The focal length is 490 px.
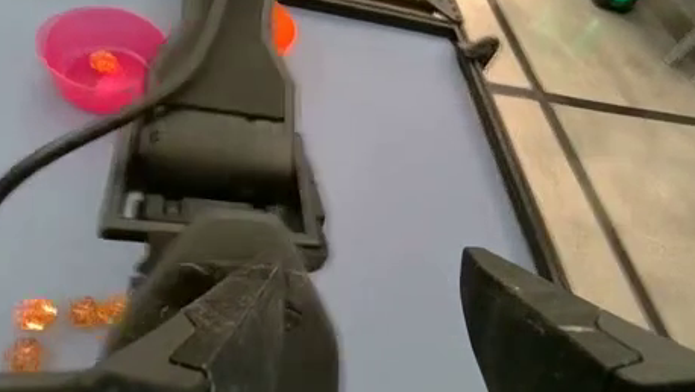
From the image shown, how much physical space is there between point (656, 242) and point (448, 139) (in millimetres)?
1809

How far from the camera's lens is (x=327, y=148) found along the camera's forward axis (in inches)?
20.90

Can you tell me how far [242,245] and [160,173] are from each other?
0.239ft

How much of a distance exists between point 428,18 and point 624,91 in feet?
7.704

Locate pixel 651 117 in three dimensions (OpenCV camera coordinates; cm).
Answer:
(153.4, -39.5, 256.6)

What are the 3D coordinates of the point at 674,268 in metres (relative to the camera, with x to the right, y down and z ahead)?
(1.262, 0.279, 1.964)

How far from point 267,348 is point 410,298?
384mm

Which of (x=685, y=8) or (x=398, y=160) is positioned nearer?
(x=398, y=160)

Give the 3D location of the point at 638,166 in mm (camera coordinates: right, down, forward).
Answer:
(1298, -133, 2273)

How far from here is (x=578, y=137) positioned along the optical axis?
2.252 m

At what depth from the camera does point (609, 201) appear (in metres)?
2.061

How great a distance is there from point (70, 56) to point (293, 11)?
0.286 meters

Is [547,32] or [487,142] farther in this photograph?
[547,32]

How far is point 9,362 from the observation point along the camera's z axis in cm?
32.3

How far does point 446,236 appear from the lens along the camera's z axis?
0.518 metres

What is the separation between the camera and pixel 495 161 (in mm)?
610

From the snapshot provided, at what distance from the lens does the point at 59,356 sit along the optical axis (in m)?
0.336

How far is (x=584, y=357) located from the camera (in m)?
0.064

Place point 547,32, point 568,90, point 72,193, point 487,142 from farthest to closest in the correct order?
point 547,32 → point 568,90 → point 487,142 → point 72,193

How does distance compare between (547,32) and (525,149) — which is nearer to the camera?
(525,149)

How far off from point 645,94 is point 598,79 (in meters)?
0.294

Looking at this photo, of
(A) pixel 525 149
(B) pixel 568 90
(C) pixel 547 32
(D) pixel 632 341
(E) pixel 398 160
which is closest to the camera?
(D) pixel 632 341

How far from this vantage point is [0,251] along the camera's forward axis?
36.1cm
